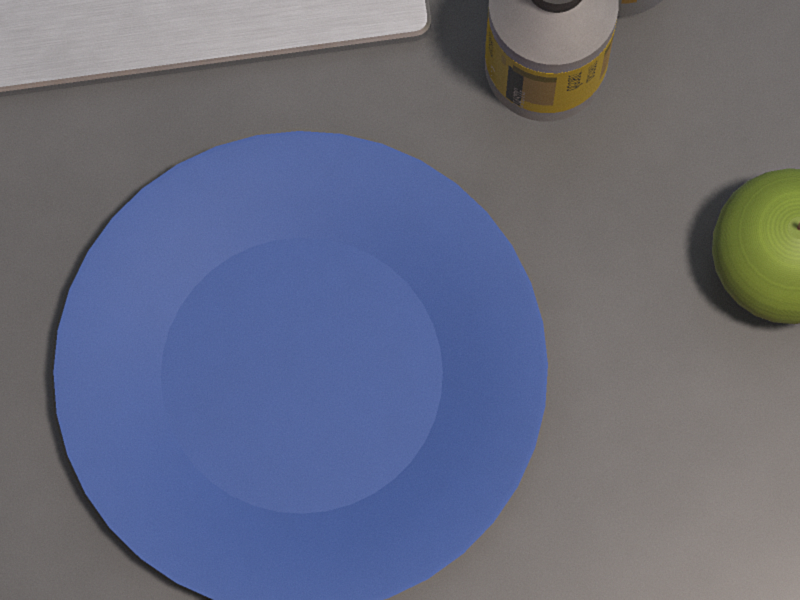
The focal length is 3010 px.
Work out how far point [25, 361] is from the camera's viewpoint.
[1] 1.53 metres
[2] 0.80 metres
[3] 0.42 metres
[4] 2.91 metres
[1]

How far is the plate at pixel [300, 370] from me, looking through this camera?
[1] 1.52 metres
[2] 3.64 metres
[3] 2.35 metres
[1]

In this picture, how far from the camera is point [51, 118]?
[1] 0.94 metres
[2] 2.59 metres
[3] 4.31 metres
[4] 1.56 metres
[4]

Let me check the distance from point [770, 227] to the plate at pixel [300, 370].
[1] 0.14 metres
[2] 0.44 metres
[3] 0.25 metres
[4] 0.08 metres
[3]

Give me the depth of point [762, 309].
[1] 2.45 metres
[2] 0.90 metres
[3] 1.49 metres
[3]

Distance from point [25, 361] to point [739, 362]?
[1] 0.22 metres
[2] 0.36 metres
[2]

